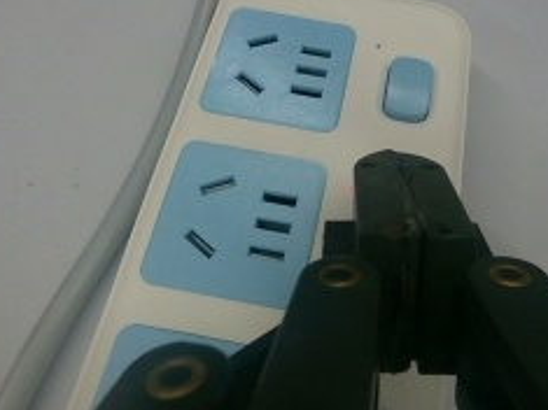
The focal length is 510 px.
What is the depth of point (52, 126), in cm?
14.9
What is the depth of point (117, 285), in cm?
10.2
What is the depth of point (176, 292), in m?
0.102
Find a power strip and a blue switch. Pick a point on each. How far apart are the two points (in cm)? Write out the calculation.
Power strip: pixel (329, 75), depth ≈ 12.7 cm
Blue switch: pixel (409, 71), depth ≈ 12.8 cm
Difference across the image ≈ 2.0 cm
Depth difference = 12.8 - 12.7 = 0.1 cm
Straight-line distance = sqrt(difference across the image^2 + depth difference^2) = sqrt(2.0^2 + 0.1^2) = 2.0 cm
